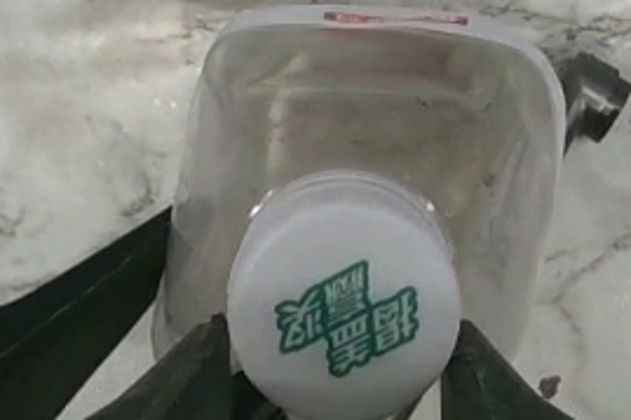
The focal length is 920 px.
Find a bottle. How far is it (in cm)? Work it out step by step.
Position in the image: (383, 125)
Edges: (181, 180), (543, 247)
Span in the image = √((543 - 181)² + (247 - 180)²) = 368 px
Physical span ≈ 6.8 cm
Distance from the camera = focal length × physical span / span in the image = 920 × 6.8 / 368 = 17.0 cm
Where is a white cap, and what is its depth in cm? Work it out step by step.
Position in the image: (343, 301)
Edges: (228, 297), (458, 297)
Span in the image = 458 - 228 = 230 px
Physical span ≈ 2.9 cm
Distance from the camera = focal length × physical span / span in the image = 920 × 2.9 / 230 = 11.6 cm
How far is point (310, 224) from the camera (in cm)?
11.3
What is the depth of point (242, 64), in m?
0.16
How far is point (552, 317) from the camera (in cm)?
34.4
